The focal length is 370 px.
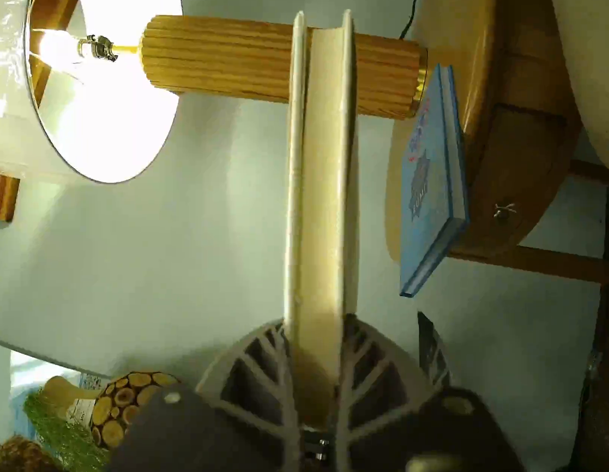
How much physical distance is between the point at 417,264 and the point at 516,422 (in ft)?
2.541

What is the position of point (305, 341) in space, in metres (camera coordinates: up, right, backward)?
(-0.032, 0.000, -0.112)

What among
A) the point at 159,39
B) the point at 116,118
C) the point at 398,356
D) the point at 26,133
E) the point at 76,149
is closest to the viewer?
the point at 398,356

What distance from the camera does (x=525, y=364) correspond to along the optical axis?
2.784 ft

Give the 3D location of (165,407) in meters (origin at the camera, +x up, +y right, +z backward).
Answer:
(-0.037, -0.030, -0.076)

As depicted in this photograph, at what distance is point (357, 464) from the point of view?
6.4 cm

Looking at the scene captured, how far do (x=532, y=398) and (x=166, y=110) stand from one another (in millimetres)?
1110

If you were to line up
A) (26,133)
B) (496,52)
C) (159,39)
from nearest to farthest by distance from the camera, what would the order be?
1. (496,52)
2. (26,133)
3. (159,39)

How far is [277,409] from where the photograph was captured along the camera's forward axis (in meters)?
0.082

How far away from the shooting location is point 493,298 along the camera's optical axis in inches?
34.02

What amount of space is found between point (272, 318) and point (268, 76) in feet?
1.812

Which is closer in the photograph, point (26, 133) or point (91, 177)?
point (26, 133)

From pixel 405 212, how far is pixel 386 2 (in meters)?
0.795

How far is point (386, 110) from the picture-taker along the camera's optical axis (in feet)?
1.768

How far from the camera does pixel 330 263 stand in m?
0.112

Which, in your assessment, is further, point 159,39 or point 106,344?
point 106,344

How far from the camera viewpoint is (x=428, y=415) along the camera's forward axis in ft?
0.241

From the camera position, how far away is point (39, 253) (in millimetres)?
907

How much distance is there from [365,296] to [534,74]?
63.8 cm

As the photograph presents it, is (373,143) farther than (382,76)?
Yes

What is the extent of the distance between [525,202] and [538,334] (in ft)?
2.163

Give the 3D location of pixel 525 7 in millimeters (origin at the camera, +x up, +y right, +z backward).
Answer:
(218, 211, -305)

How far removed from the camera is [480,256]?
0.484 m
